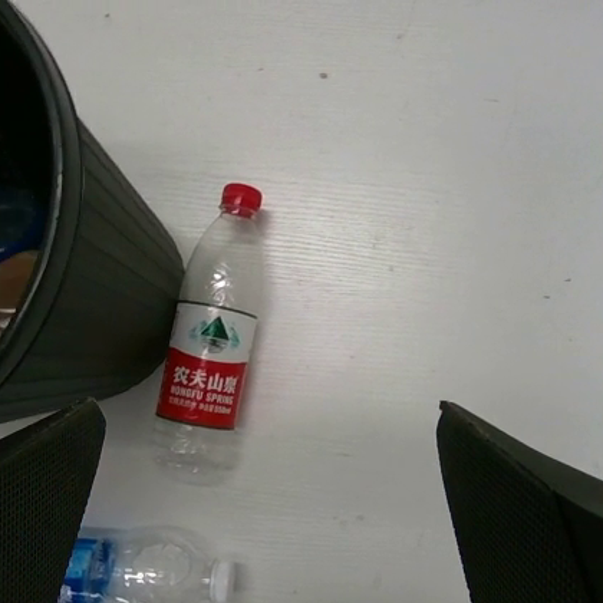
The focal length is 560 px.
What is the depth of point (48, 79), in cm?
22.2
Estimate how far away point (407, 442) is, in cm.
46.0
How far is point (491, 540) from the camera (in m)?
0.110
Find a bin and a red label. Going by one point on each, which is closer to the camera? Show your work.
Bin: at (88, 330), depth ~ 29.3 cm
Red label: at (200, 388), depth ~ 41.4 cm
Compare the depths: 29.3 < 41.4
Answer: bin
